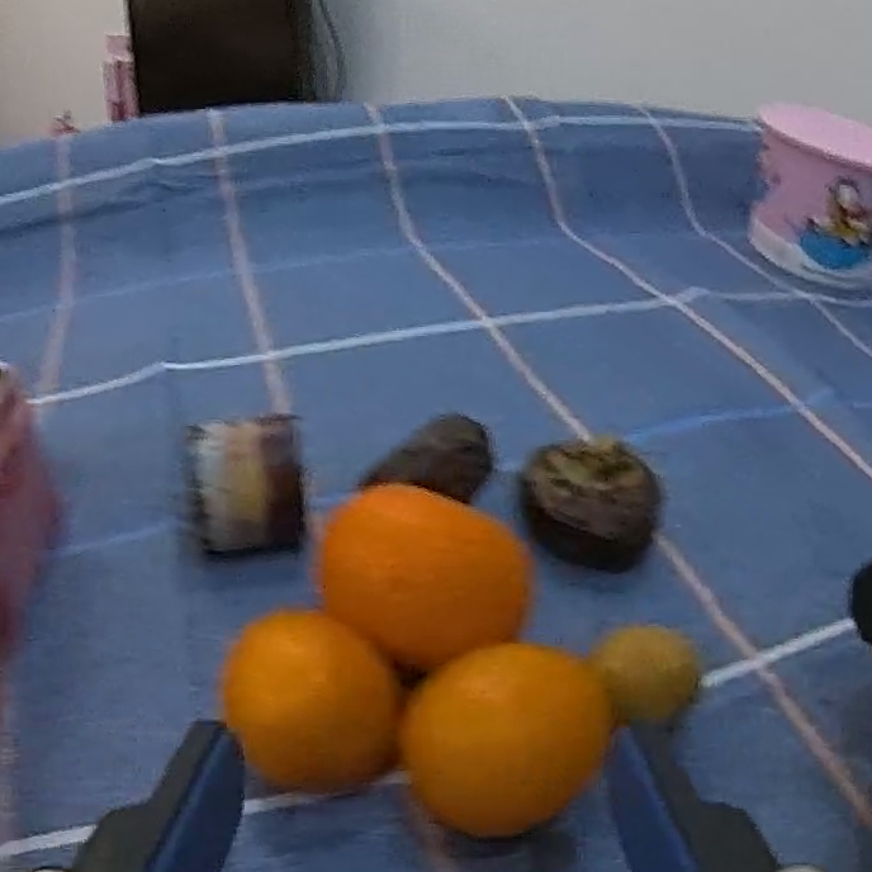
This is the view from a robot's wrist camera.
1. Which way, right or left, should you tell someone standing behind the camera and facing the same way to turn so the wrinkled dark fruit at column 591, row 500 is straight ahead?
right
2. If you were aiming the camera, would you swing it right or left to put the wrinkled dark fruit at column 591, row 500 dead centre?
right
